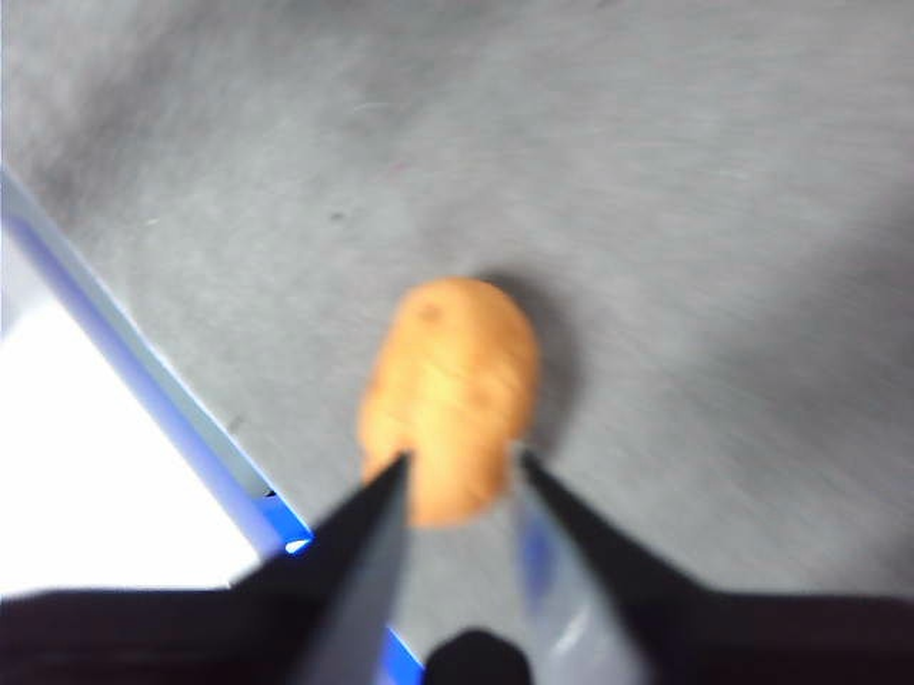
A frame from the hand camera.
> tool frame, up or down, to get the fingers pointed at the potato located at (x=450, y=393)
It's down in the gripper's frame.
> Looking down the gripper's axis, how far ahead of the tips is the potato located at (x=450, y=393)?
8 centimetres ahead.
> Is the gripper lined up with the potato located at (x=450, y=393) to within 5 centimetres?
yes
